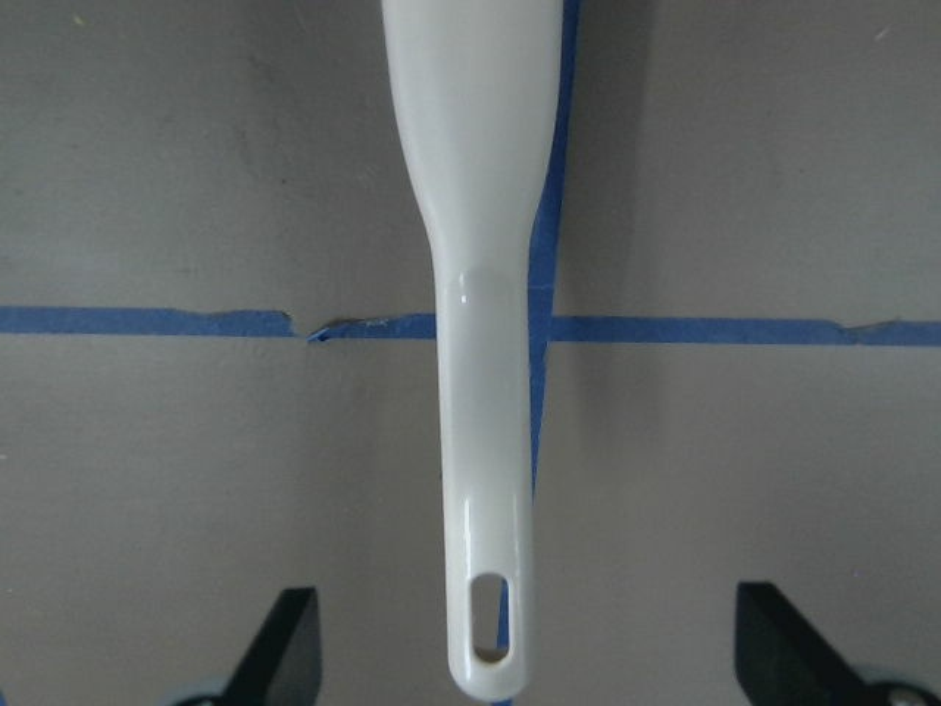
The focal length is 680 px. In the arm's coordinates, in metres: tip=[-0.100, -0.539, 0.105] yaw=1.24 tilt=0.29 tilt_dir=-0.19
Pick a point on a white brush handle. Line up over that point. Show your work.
White brush handle: at (472, 62)
Spot straight below the gripper: (517, 558)
Error right in the picture ~ -0.008 m
Error up in the picture ~ 0.117 m
Picture right, in the arm's axes = (cos(yaw), sin(yaw)) = (cos(1.24), sin(1.24)) = (0.325, 0.946)
Picture up, in the arm's axes = (-sin(yaw), cos(yaw)) = (-0.946, 0.325)
Move = error right * picture right + error up * picture up = -0.008 * (0.325, 0.946) + 0.117 * (-0.946, 0.325) = (-0.113, 0.030) m
New position = tip + move = (-0.100, -0.539) + (-0.113, 0.030) = (-0.213, -0.509) m
Length of the move = sqrt((-0.113)**2 + 0.030**2) = 0.117 m
Lined up to begin with (within 0.02 m)? 0.117 >= 0.02, so no
